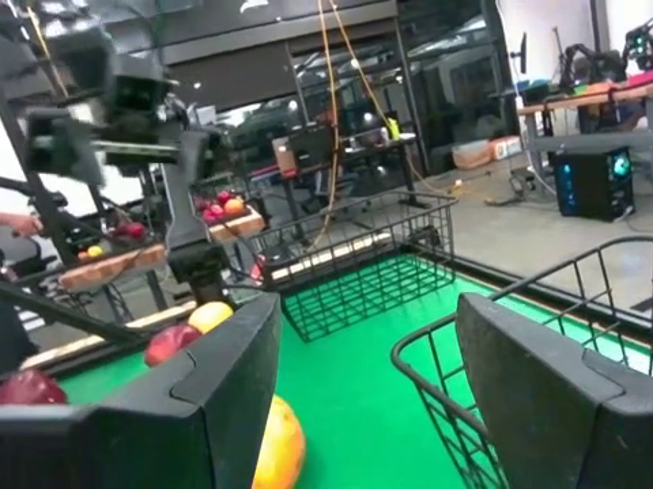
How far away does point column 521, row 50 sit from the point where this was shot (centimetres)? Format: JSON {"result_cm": 408}
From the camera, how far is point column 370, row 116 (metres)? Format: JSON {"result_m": 4.52}
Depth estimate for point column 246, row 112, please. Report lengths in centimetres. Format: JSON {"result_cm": 424}
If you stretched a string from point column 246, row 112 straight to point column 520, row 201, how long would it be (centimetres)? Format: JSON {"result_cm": 263}
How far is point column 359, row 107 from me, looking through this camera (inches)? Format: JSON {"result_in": 180}
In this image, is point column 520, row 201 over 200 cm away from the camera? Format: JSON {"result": true}
